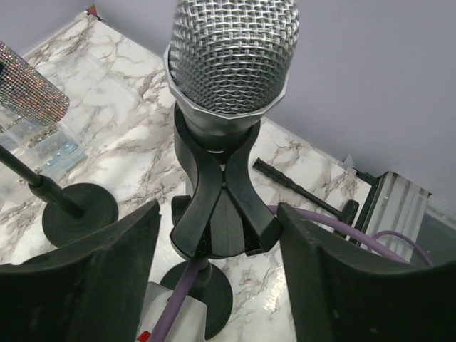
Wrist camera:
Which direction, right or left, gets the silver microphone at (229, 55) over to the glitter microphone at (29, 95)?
Left.
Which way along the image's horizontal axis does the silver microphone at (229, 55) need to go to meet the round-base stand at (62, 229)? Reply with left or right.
Left.
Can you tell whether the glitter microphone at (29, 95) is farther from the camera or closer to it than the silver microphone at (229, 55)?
Farther.
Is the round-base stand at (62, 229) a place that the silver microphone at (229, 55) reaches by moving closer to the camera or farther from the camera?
Farther.
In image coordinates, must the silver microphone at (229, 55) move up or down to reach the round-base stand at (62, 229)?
Down.
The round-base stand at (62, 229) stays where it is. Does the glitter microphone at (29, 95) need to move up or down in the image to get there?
Down.
